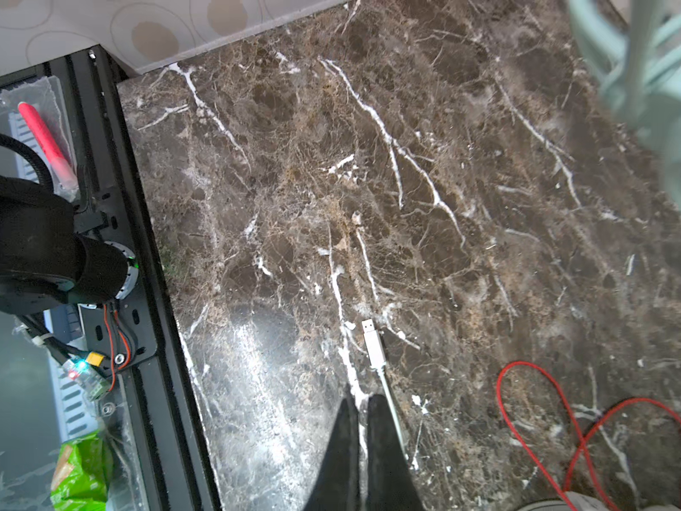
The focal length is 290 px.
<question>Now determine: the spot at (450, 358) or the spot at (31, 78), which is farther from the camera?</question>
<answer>The spot at (31, 78) is farther.</answer>
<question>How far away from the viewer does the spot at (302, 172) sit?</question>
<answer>0.367m.</answer>
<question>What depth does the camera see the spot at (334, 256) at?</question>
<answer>Estimated at 0.341m.</answer>
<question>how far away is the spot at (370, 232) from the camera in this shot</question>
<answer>Roughly 0.344m.</answer>
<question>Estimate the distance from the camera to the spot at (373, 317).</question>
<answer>0.323m or so.</answer>
